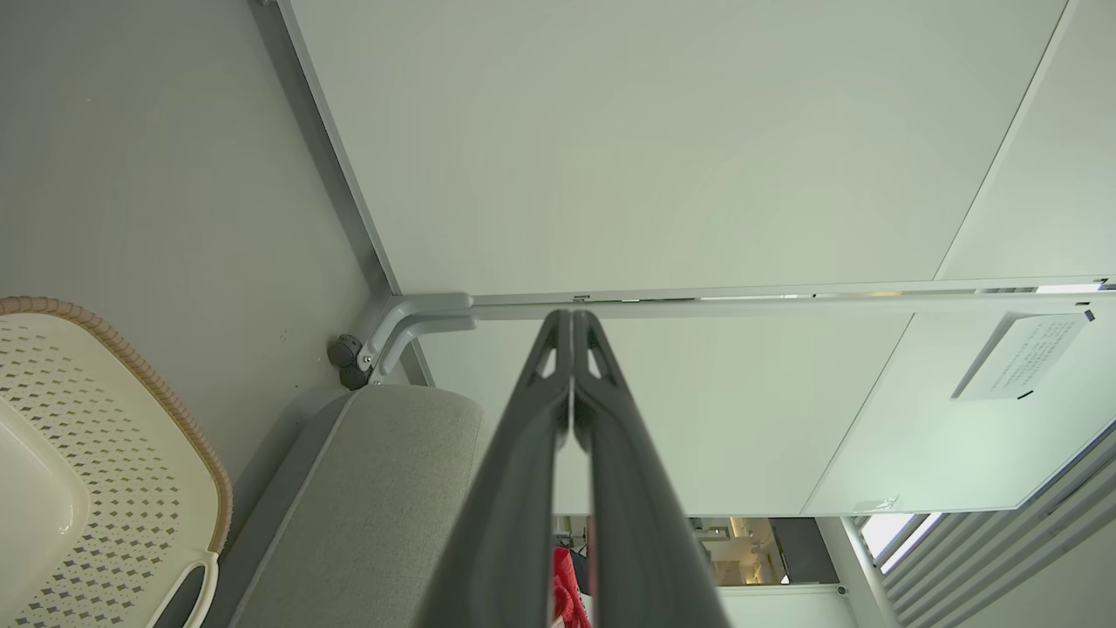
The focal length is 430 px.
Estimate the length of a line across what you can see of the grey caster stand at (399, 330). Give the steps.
Physical size ≈ 29.8 cm
Opposite edges: (334, 364), (467, 295)
Size in pixels = √((467 − 334)² + (364 − 295)²) = 150 px
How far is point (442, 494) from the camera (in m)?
0.579
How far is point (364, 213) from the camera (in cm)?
83.9
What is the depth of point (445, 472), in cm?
60.6
